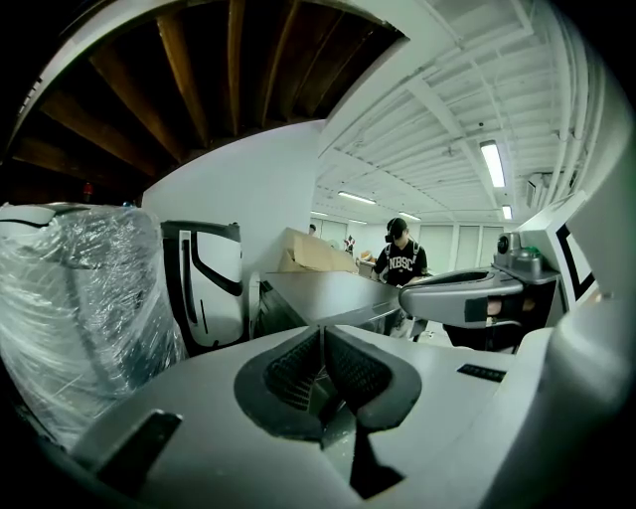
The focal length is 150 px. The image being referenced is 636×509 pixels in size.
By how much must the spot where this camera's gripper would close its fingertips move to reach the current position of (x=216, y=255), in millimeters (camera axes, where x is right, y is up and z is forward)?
(-631, 35, 700)

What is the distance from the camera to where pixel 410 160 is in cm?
209.9

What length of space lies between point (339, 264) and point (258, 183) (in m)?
1.057

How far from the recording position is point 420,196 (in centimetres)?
345.5

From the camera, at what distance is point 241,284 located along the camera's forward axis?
101.6cm

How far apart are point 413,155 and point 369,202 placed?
2131mm

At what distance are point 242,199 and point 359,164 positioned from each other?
7.650ft

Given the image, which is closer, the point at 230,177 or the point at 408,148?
the point at 230,177

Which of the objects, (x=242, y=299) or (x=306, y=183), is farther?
(x=306, y=183)

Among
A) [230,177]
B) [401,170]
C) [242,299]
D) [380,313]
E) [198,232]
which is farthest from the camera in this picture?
[401,170]

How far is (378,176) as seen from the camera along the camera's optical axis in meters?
2.933

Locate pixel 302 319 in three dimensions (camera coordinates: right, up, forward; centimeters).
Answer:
(-3.6, -15.4, 32.8)

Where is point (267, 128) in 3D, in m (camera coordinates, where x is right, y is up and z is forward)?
(-0.488, 1.206, 1.160)

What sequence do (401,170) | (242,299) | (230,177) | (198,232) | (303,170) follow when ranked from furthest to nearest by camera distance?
(401,170) → (303,170) → (230,177) → (242,299) → (198,232)

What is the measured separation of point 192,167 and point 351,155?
7.805 ft

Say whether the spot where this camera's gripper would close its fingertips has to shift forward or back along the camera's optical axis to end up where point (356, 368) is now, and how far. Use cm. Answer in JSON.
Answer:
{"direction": "back", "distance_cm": 3.9}

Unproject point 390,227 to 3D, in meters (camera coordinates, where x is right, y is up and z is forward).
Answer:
(0.660, 0.238, 1.285)

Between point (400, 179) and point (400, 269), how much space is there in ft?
8.646

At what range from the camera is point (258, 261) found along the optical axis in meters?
1.406

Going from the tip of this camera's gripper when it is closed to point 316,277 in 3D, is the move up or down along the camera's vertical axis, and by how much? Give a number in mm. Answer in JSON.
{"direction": "down", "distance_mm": 77}

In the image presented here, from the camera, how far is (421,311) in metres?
0.151

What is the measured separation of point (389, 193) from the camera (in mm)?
3813

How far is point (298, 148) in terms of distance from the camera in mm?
1409

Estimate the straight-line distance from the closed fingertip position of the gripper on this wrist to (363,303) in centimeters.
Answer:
40.0

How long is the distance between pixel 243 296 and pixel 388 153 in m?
2.831

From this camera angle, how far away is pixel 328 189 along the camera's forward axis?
423.1cm

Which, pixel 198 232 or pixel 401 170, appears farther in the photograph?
pixel 401 170
